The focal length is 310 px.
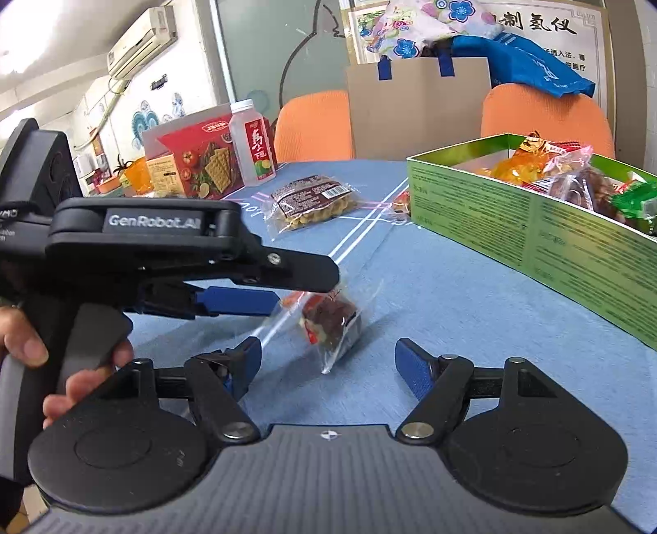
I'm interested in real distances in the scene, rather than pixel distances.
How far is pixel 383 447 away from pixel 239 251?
0.074 meters

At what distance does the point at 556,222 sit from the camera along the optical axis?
0.526 feet

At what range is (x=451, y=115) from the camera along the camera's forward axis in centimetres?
69.1

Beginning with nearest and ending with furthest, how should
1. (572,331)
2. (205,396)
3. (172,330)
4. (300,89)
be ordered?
(205,396) < (572,331) < (172,330) < (300,89)

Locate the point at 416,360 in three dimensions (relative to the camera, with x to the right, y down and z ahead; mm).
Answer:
(31, 34, 107)

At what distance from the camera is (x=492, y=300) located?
191 millimetres

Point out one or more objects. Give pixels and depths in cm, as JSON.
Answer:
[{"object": "red cracker box", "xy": [201, 164], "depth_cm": 45.0}, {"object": "brown biscuit pack", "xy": [312, 201], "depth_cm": 33.4}, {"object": "bottle", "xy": [255, 144], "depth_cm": 48.9}, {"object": "green box", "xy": [534, 230], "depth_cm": 18.0}]

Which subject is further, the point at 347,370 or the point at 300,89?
the point at 300,89

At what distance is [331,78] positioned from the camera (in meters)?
1.045

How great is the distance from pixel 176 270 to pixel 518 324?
0.625 feet

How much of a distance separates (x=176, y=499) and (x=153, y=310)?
0.138m

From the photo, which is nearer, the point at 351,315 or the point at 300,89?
the point at 351,315

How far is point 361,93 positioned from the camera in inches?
30.36

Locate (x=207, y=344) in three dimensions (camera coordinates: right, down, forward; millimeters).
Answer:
(-89, 54, 202)

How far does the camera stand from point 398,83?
2.324ft

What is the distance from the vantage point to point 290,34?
991mm

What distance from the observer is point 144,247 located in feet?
0.282

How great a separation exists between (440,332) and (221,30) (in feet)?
5.353
